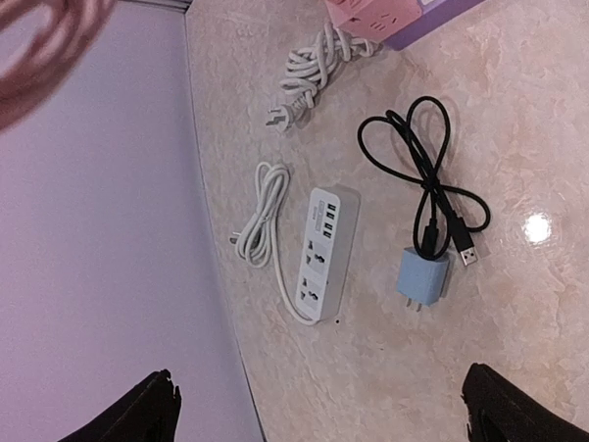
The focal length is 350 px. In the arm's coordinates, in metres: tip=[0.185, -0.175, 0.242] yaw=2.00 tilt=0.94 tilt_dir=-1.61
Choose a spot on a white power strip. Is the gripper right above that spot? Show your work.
White power strip: pixel (334, 205)
Going straight down, the gripper lands at: (538, 263)
Gap right in the picture ≈ -0.206 m
Gap up in the picture ≈ 0.043 m
Picture right, in the arm's axes = (cos(yaw), sin(yaw)) = (cos(2.00), sin(2.00)) = (-0.416, 0.909)
Picture up, in the arm's axes = (-sin(yaw), cos(yaw)) = (-0.909, -0.416)
Move = gap right · picture right + gap up · picture up = -0.206 · (-0.416, 0.909) + 0.043 · (-0.909, -0.416) = (0.047, -0.205) m
Target = tip + move = (0.185, -0.175) + (0.047, -0.205) = (0.232, -0.380) m
Distance to move = √(0.047² + (-0.205)²) = 0.210 m
Lined up (within 0.02 m)? 0.210 ≥ 0.02, so no
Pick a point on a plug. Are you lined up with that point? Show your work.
Plug: pixel (421, 277)
Going straight down, the gripper lands at: (538, 263)
Gap right in the picture ≈ -0.097 m
Gap up in the picture ≈ -0.019 m
Picture right, in the arm's axes = (cos(yaw), sin(yaw)) = (cos(2.00), sin(2.00)) = (-0.416, 0.909)
Picture up, in the arm's axes = (-sin(yaw), cos(yaw)) = (-0.909, -0.416)
Move = gap right · picture right + gap up · picture up = -0.097 · (-0.416, 0.909) + (-0.019) · (-0.909, -0.416) = (0.058, -0.080) m
Target = tip + move = (0.185, -0.175) + (0.058, -0.080) = (0.243, -0.255) m
Distance to move = √(0.058² + (-0.080)²) = 0.099 m
Lined up (within 0.02 m)? 0.099 ≥ 0.02, so no
